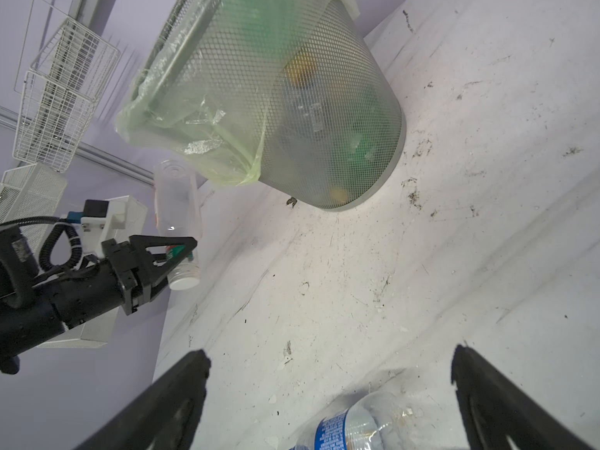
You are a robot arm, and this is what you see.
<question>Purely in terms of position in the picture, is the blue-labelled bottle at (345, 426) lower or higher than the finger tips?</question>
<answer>Lower.</answer>
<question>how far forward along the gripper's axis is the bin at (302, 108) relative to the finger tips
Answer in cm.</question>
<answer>21.5cm.</answer>
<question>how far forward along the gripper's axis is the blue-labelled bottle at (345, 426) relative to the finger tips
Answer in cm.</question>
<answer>7.6cm.</answer>
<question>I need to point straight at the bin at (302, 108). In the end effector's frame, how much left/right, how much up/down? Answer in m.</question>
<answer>0.028m left, then 0.060m up.</answer>
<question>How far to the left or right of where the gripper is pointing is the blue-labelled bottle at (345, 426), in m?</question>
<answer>0.016m right.</answer>
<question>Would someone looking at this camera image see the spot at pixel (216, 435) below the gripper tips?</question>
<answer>Yes.</answer>
